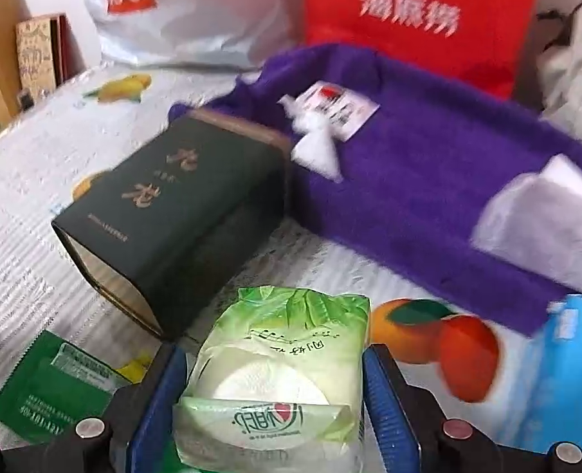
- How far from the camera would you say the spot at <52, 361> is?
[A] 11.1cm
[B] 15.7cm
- [B] 15.7cm
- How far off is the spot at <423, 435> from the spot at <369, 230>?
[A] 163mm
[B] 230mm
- [A] 163mm
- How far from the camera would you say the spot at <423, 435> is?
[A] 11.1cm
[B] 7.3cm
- [B] 7.3cm
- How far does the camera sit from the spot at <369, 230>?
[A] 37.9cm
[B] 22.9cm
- [B] 22.9cm
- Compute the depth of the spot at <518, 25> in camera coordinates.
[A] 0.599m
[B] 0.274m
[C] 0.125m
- [B] 0.274m
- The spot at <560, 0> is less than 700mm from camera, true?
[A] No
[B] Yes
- [B] Yes
